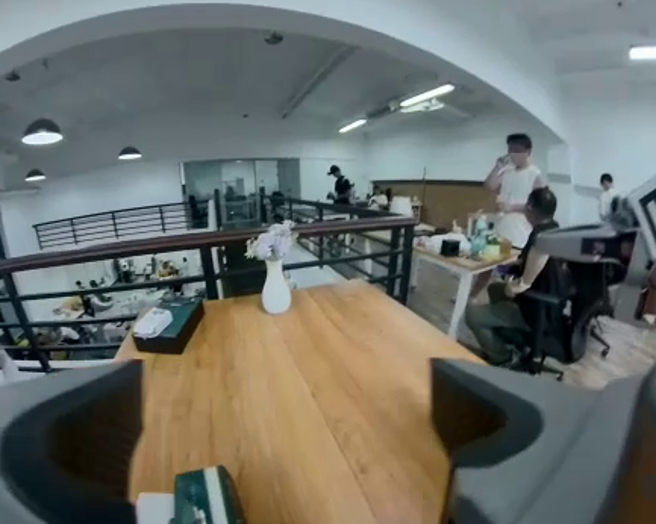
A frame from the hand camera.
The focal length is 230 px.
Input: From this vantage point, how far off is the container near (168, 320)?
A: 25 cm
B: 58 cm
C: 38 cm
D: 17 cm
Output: B: 58 cm
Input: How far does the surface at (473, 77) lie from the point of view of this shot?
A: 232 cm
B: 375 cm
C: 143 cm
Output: C: 143 cm
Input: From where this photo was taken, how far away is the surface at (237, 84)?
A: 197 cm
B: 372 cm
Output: B: 372 cm
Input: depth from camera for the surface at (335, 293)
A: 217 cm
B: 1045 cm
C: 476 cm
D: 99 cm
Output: D: 99 cm
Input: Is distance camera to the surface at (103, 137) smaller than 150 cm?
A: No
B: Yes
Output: A: No
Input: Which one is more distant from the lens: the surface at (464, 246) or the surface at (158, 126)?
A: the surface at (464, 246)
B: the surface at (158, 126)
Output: B: the surface at (158, 126)
